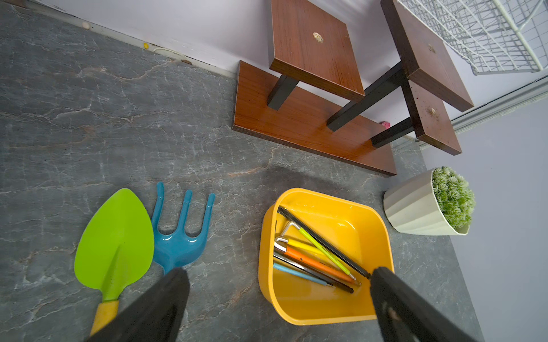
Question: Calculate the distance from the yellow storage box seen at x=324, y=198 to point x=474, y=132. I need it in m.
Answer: 0.640

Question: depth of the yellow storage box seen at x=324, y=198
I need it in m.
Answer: 0.318

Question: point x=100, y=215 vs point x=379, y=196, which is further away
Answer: point x=379, y=196

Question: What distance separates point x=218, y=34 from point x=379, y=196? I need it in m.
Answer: 0.489

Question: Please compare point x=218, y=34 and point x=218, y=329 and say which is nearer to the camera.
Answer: point x=218, y=329

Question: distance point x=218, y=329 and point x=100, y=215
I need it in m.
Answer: 0.191

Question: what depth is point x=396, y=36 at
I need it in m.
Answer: 0.259

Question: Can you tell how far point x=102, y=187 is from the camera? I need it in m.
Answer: 0.236

